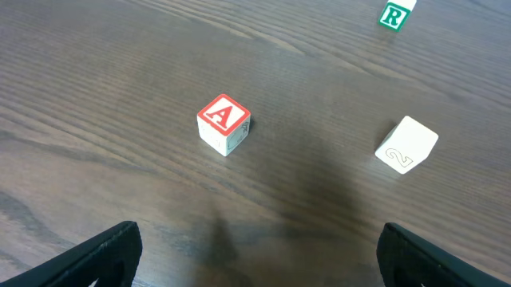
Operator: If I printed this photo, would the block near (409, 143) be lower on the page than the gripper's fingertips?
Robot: no
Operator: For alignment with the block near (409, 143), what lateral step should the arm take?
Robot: 0.119 metres right
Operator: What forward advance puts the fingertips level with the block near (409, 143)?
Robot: ~0.111 metres
